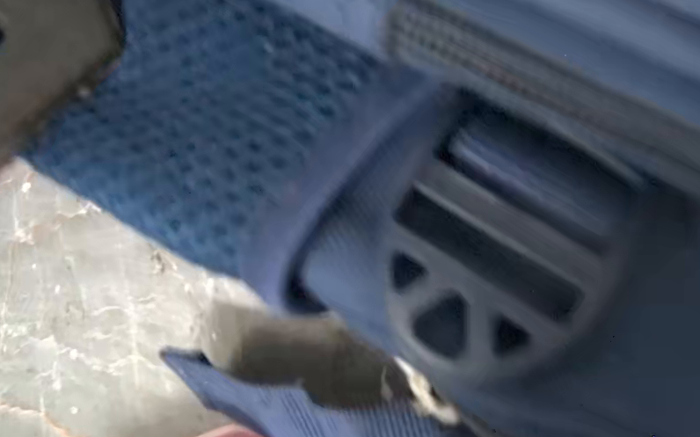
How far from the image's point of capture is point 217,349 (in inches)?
7.28

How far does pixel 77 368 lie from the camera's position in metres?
0.224

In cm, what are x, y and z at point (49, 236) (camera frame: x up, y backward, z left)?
(-0.7, -23.1, 10.2)

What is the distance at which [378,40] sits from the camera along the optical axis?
8.5cm

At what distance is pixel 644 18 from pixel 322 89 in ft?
0.155

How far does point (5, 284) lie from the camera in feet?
0.814

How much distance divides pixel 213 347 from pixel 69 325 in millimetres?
69

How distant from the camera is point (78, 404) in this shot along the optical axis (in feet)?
0.735

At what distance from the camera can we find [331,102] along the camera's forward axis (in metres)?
0.094

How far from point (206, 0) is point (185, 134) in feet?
0.070

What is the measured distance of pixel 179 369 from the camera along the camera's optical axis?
18.8 cm

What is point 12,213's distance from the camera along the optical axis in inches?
9.61

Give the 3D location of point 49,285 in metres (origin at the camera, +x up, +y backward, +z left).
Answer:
(-0.024, -0.232, 0.103)

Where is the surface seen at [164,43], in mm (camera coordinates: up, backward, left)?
(27, -108, 29)

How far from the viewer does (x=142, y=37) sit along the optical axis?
0.362ft

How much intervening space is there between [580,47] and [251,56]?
0.170 feet

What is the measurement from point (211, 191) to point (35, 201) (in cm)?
16.5
